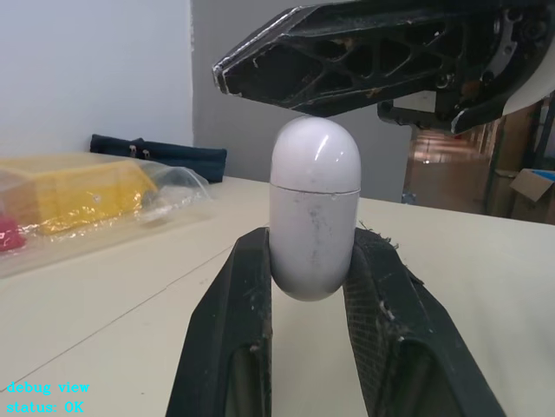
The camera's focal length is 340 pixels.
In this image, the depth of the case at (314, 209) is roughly 3.0 in.
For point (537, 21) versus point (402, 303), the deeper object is point (537, 21).
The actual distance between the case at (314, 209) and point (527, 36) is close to 3.8 in.
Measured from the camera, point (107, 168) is 18.5 in away.
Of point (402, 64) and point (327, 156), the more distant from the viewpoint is point (402, 64).
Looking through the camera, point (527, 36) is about 4.2 in away.
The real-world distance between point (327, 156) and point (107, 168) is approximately 18.5 in.
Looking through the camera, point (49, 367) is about 8.0 in away.
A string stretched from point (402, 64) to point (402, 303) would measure 2.7 in.
